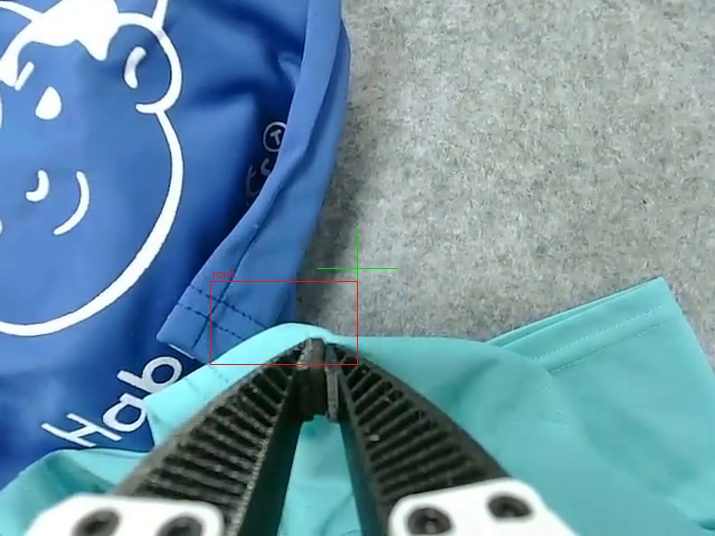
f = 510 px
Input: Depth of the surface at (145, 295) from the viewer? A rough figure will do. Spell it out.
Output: Fifteen centimetres
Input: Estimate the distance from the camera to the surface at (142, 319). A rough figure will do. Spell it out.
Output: Fifteen centimetres
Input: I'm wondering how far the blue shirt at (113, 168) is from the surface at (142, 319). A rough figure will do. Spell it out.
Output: Five centimetres
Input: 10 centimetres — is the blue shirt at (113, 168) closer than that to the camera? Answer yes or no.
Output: No
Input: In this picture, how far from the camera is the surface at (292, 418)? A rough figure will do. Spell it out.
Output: Eleven centimetres
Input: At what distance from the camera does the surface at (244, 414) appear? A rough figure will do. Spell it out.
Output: Ten centimetres
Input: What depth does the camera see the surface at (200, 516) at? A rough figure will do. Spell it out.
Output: Seven centimetres
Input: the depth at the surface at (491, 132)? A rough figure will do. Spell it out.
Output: Twenty-one centimetres
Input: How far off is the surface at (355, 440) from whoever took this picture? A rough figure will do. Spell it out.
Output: Ten centimetres
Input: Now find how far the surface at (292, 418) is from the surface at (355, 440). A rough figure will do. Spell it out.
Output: Two centimetres
